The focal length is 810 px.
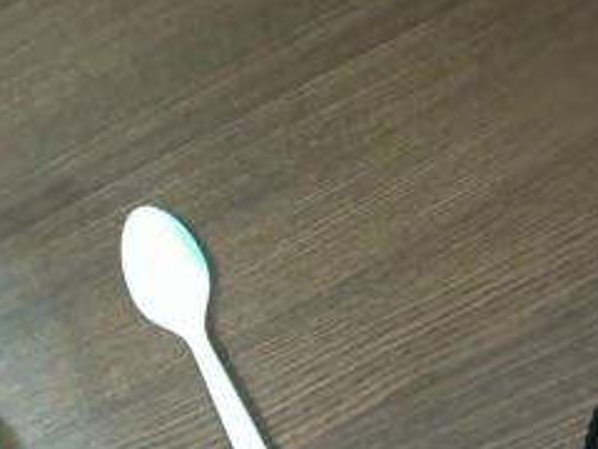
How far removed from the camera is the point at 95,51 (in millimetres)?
407

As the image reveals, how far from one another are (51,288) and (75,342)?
30mm

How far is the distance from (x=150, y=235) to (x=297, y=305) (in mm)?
76

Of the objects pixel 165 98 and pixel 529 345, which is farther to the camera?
pixel 165 98

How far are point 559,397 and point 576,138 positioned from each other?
0.107 m

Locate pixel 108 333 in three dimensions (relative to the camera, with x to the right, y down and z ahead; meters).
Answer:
(-0.088, 0.049, 0.367)

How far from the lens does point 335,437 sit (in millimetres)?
343

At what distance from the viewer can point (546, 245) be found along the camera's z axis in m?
0.350

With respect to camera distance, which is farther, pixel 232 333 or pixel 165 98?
pixel 165 98

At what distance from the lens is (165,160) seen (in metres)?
0.386

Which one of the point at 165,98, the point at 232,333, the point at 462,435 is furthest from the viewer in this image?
the point at 165,98

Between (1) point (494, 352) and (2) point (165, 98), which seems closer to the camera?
(1) point (494, 352)

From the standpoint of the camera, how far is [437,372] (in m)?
0.343

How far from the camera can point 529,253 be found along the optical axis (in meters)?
0.351

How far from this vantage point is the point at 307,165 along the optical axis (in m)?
0.374

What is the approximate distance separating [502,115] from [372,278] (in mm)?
92

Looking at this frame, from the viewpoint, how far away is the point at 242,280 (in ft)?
1.196

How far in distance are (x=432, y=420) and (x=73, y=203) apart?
19.0 cm

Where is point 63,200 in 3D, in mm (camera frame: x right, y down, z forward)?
(-116, -11, 388)

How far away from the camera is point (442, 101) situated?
0.373 m

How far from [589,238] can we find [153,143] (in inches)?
7.75

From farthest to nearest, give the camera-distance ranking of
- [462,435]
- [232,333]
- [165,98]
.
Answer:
1. [165,98]
2. [232,333]
3. [462,435]

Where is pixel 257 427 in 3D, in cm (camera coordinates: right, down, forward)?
(-1.9, 8.4, 34.7)
